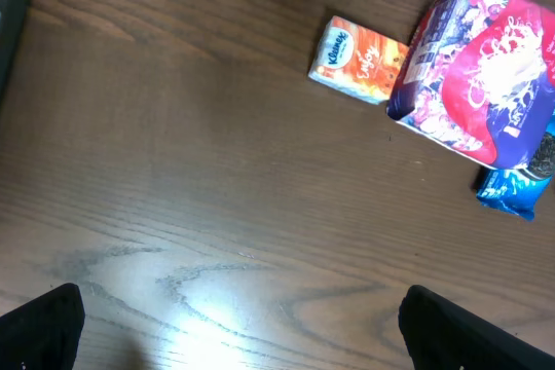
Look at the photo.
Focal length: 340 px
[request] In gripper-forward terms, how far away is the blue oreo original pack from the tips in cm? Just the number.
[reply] 21.0
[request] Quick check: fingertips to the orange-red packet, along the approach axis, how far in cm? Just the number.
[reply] 23.6
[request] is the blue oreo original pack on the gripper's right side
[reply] yes
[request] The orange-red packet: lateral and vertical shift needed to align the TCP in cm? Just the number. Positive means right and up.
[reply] 10.2, 3.8
